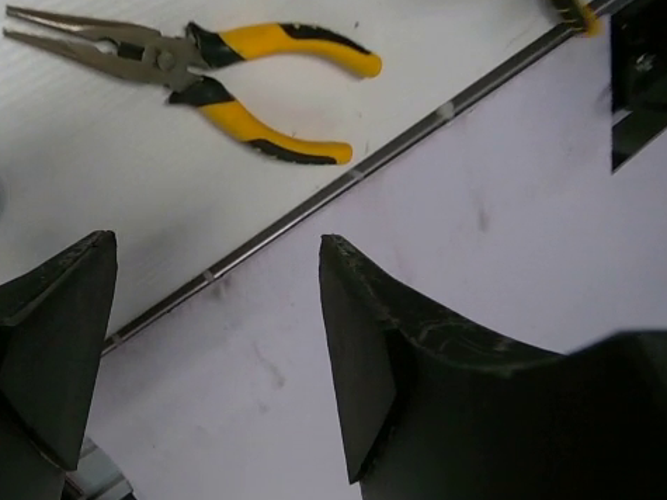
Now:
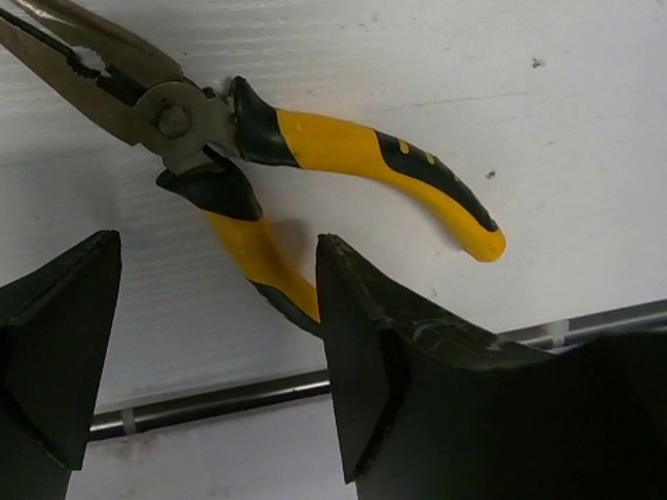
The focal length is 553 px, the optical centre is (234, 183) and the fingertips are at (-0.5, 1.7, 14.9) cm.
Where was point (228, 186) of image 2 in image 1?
[209, 87]
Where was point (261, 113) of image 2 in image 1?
[211, 38]
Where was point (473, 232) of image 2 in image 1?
[360, 60]
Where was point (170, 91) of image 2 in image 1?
[158, 43]
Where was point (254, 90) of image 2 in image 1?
[202, 27]
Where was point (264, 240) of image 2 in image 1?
[244, 112]
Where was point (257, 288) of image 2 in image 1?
[249, 144]
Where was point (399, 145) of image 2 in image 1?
[293, 26]
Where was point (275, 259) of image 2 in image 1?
[254, 121]
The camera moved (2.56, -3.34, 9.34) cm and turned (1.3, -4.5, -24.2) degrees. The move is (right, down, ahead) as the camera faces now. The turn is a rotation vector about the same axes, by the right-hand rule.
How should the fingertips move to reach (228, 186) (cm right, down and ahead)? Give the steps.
Match in image 1: (209, 87)
Lens distortion: small
Corrected for the turn = (209, 87) rotated by (-1.3, 4.5, 24.2) degrees = (290, 107)
Parallax in y = 107 - 186 = -79 px
Pixels from centre = 107 - 183 = -76 px
Depth = (focal length * move down - pixels from centre * move ahead) / parallax = (553 * (-3.34) - (-76) * 9.34) / (-79) = (-1847.02 - (-709.84)) / (-79) = -1137.18 / (-79) = 14.4 cm
Right of the camera = (x - centre x) * depth / focal length = (228 - 234) * 14.4 / 553 = -0.2 cm
Down from the camera = (y - centre y) * depth / focal length = (186 - 183) * 14.4 / 553 = 0.1 cm
From the fingertips = (right, down, depth) - fingertips = (-0.2, 0.1, 14.4) - (-0.5, 1.7, 14.9) = (0.3, -1.6, -0.5) cm
Between the fingers? maybe
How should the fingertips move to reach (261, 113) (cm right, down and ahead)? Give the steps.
Match in image 1: (211, 38)
Lens distortion: small
Corrected for the turn = (211, 38) rotated by (-1.3, 4.5, 24.2) degrees = (312, 63)
Parallax in x = 312 - 261 = 51 px
Pixels from centre = 312 - 234 = 78 px
Depth = (focal length * move right - pixels from centre * move ahead) / parallax = (553 * 2.56 - 78 * 9.34) / 51 = (1415.68 - 728.52) / 51 = 687.16 / 51 = 13.5 cm
Right of the camera = (x - centre x) * depth / focal length = (261 - 234) * 13.5 / 553 = 0.7 cm
Down from the camera = (y - centre y) * depth / focal length = (113 - 183) * 13.5 / 553 = -1.7 cm
From the fingertips = (right, down, depth) - fingertips = (0.7, -1.7, 13.5) - (-0.5, 1.7, 14.9) = (1.2, -3.4, -1.4) cm
Between the fingers? no
